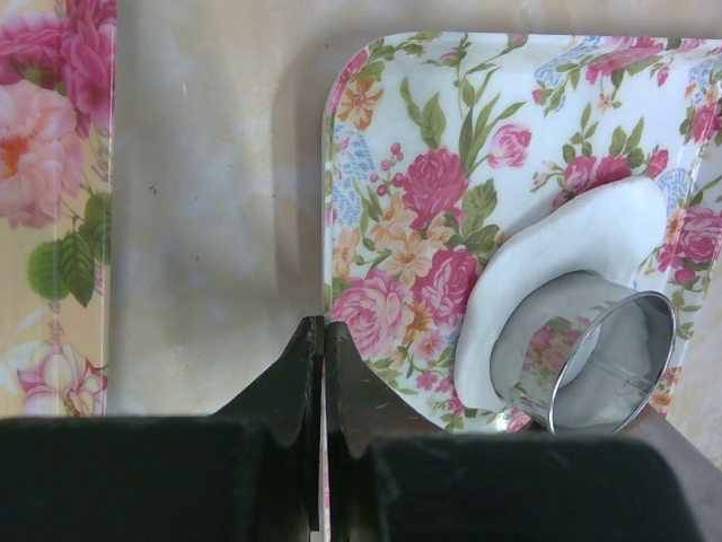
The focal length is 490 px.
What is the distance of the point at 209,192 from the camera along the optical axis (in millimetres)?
131

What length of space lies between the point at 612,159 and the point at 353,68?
124 millimetres

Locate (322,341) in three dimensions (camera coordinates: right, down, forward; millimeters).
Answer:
(-10, 18, 121)

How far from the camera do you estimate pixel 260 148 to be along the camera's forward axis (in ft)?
0.437

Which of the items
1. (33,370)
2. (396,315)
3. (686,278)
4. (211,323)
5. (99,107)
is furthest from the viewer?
(686,278)

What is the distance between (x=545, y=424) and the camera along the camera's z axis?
19.1 cm

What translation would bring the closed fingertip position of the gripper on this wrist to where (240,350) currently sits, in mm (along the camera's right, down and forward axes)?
(-27, 6, 4)

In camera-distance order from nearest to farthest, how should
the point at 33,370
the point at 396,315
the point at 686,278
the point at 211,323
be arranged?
the point at 33,370
the point at 211,323
the point at 396,315
the point at 686,278

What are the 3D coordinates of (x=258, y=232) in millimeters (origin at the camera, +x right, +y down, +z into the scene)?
(-30, -11, 142)

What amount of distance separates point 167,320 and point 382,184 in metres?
0.077

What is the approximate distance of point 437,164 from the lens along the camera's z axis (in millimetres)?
162

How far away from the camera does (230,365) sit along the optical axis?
15.3 centimetres

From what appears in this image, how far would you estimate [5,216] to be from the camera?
0.105 m

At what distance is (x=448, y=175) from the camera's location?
166 millimetres

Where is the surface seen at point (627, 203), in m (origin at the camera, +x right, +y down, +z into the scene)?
(0.107, -0.027, 0.204)

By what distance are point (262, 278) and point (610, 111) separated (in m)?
0.147

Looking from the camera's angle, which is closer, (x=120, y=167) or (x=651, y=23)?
(x=120, y=167)

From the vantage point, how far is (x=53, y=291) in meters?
0.116

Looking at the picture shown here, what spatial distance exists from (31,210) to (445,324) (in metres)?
0.141

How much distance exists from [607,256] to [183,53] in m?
0.180

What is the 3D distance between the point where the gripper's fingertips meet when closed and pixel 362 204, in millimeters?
42

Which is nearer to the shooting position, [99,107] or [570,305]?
[99,107]

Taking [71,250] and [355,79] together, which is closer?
[71,250]

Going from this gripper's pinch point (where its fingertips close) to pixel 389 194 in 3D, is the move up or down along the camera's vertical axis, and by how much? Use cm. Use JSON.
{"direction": "up", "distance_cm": 4.4}

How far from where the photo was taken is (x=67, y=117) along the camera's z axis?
0.103m

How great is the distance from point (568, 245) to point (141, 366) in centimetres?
16.1

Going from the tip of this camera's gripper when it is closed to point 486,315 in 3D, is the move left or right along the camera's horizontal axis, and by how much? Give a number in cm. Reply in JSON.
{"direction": "right", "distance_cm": 6.0}
